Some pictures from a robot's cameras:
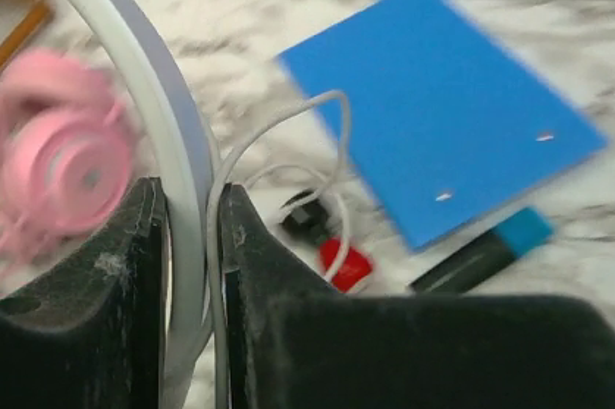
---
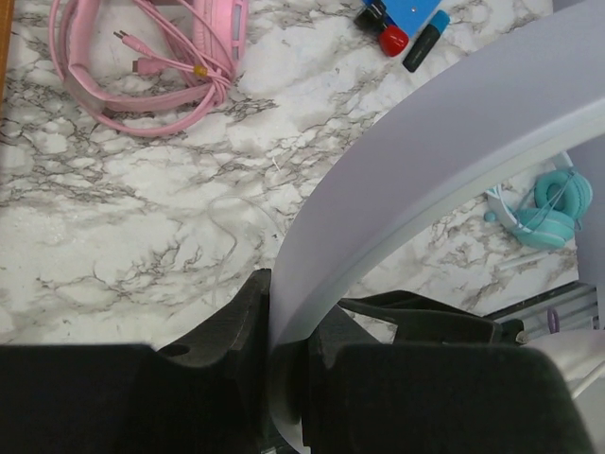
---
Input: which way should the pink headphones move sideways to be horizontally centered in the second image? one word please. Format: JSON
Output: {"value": "right"}
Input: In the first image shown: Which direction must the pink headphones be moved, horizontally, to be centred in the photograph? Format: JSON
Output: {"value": "right"}
